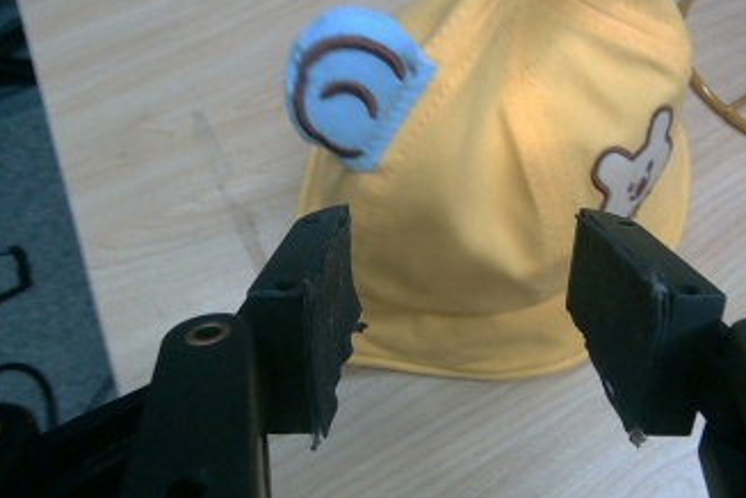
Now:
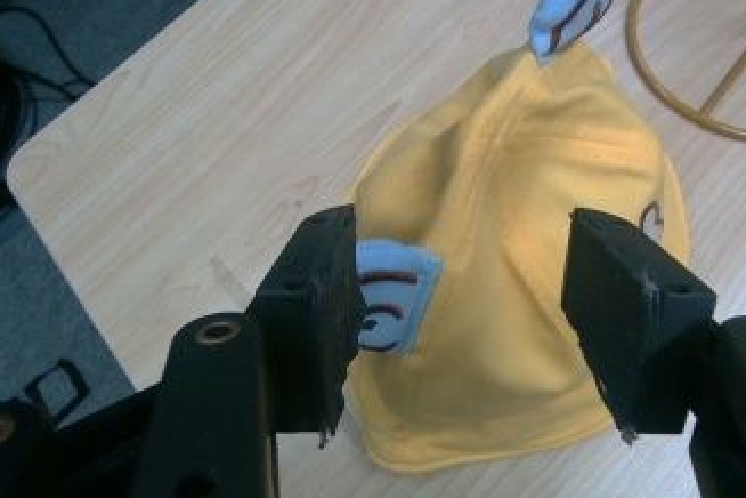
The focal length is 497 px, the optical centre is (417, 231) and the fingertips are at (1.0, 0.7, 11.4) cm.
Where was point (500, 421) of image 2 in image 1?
[442, 322]
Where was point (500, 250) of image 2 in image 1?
[498, 104]
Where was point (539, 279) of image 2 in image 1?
[530, 144]
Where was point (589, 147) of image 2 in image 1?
[619, 27]
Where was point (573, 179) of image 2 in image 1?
[594, 56]
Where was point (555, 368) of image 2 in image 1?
[521, 254]
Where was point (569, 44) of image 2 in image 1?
out of view
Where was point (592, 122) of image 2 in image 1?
[629, 1]
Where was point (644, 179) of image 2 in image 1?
[667, 76]
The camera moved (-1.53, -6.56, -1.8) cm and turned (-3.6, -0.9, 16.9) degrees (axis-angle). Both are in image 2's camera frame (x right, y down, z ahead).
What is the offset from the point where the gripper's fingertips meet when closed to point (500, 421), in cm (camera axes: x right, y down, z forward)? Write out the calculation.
In image 1: (442, 322)
Lens distortion: small
Without the rotation = (442, 322) rotated by (3.6, 0.9, -16.9) degrees = (470, 278)
Shift in y = 278 - 421 = -143 px
Pixels from centre = 278 - 231 = 47 px
Depth = (focal length × move down - pixels from centre × move ahead) / shift = (497 × (-6.56) - 47 × (-1.8)) / (-143) = (-3260.32 - (-84.6)) / (-143) = -3175.72 / (-143) = 22.2 cm
Right of the camera = (x - centre x) × depth / focal length = (500 - 417) × 22.2 / 497 = 3.7 cm
Down from the camera = (y - centre y) × depth / focal length = (421 - 231) × 22.2 / 497 = 8.5 cm
From the fingertips = (right, down, depth) - fingertips = (3.7, 8.5, 22.2) - (1.0, 0.7, 11.4) = (2.7, 7.8, 10.8) cm
Between the fingers? no
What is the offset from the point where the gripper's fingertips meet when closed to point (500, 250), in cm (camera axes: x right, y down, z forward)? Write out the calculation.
In image 1: (498, 104)
Lens distortion: small
Without the rotation = (498, 104) rotated by (3.6, 0.9, -16.9) degrees = (462, 50)
Shift in y = 50 - 250 = -200 px
Pixels from centre = 50 - 231 = -181 px
Depth = (focal length × move down - pixels from centre × move ahead) / shift = (497 × (-6.56) - (-181) × (-1.8)) / (-200) = (-3260.32 - 325.8) / (-200) = -3586.12 / (-200) = 17.9 cm
Right of the camera = (x - centre x) × depth / focal length = (500 - 417) × 17.9 / 497 = 3.0 cm
Down from the camera = (y - centre y) × depth / focal length = (250 - 231) × 17.9 / 497 = 0.7 cm
From the fingertips = (right, down, depth) - fingertips = (3.0, 0.7, 17.9) - (1.0, 0.7, 11.4) = (2.0, 0.0, 6.5) cm
Between the fingers? no
